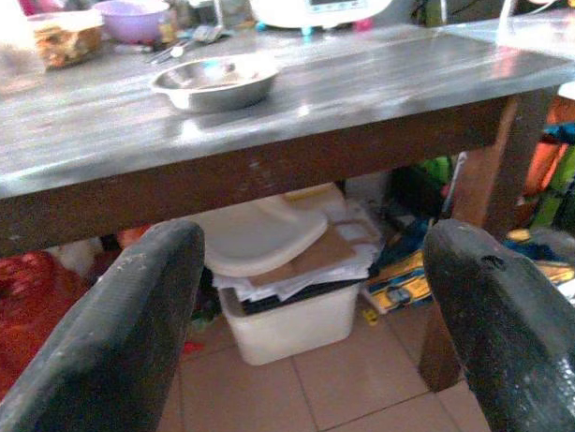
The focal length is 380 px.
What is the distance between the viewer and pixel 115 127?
35.1cm

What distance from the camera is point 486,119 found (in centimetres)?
44.2

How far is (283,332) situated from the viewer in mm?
867

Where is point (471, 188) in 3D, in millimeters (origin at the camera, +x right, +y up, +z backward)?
(270, 40, -555)

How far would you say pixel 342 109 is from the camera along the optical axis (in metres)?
0.358

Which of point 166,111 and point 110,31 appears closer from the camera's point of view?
point 166,111

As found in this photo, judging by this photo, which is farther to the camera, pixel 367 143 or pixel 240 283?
pixel 240 283

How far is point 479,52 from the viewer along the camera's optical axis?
1.591 feet

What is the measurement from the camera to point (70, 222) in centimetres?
34.4

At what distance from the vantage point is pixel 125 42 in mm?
678

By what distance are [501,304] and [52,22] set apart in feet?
2.320

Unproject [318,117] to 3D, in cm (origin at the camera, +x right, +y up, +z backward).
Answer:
(2.9, 9.1, -35.4)

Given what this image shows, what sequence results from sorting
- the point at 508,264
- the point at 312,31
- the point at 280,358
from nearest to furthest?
the point at 508,264, the point at 312,31, the point at 280,358

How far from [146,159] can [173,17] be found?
1.657ft

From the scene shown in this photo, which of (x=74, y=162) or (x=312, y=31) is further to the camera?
(x=312, y=31)

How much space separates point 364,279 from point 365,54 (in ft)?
1.633

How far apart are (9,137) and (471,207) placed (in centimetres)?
57.3

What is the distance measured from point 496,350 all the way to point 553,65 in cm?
47.6

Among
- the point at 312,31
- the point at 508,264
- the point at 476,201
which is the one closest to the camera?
the point at 508,264

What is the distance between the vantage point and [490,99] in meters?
0.425

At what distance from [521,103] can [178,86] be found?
0.397 m

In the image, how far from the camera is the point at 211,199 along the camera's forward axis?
1.245 ft

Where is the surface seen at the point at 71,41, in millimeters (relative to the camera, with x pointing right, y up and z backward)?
(-337, 273, -601)
